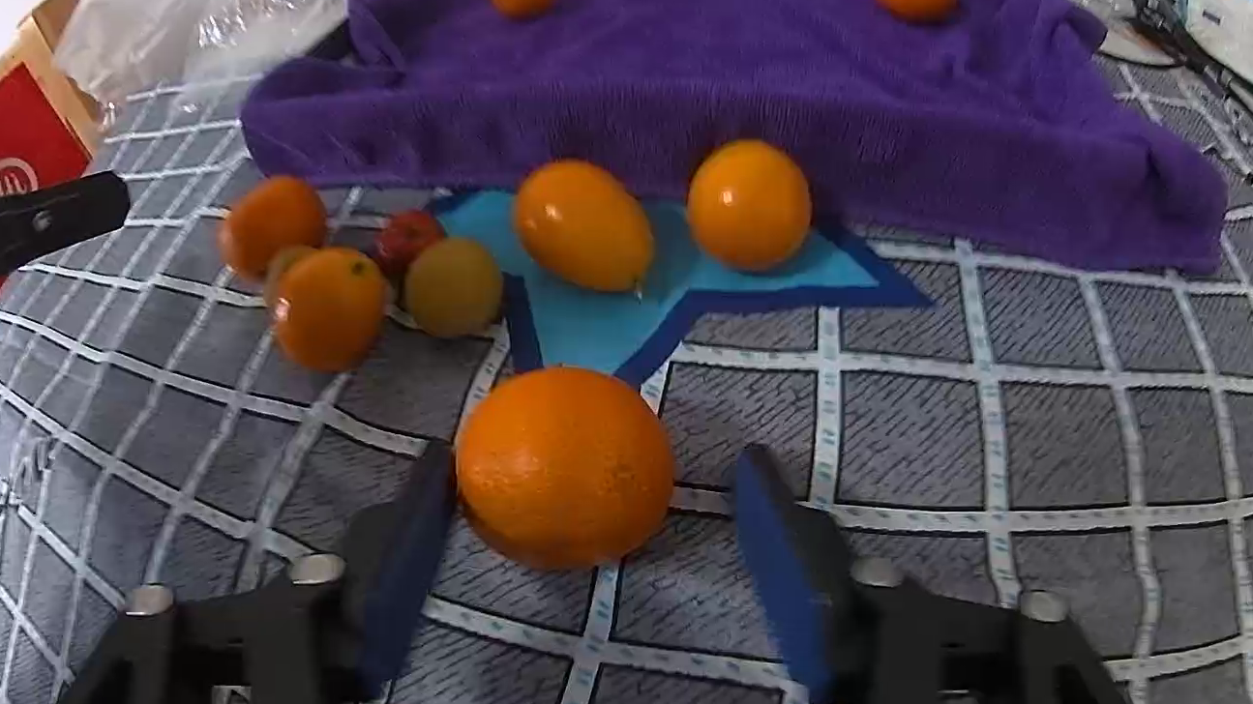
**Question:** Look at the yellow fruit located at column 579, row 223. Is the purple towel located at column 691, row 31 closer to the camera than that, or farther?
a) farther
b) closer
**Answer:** a

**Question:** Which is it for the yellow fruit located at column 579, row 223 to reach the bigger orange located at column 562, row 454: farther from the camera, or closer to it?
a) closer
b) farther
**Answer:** a

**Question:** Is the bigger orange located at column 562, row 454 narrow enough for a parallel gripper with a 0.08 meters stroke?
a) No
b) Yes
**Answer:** b

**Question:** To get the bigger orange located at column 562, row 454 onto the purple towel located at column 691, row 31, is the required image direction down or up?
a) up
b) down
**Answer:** a

